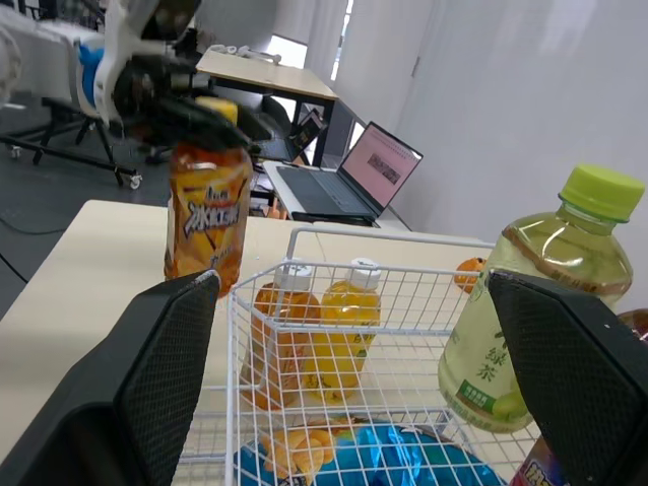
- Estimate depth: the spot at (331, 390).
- It's roughly 37.9 cm from the lens.
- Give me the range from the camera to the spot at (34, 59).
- Depth: 28.8 cm.
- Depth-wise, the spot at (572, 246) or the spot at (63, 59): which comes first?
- The spot at (572, 246) is the nearer one.
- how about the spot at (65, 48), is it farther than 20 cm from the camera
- yes
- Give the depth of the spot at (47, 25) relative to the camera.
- 28.4 cm, roughly.
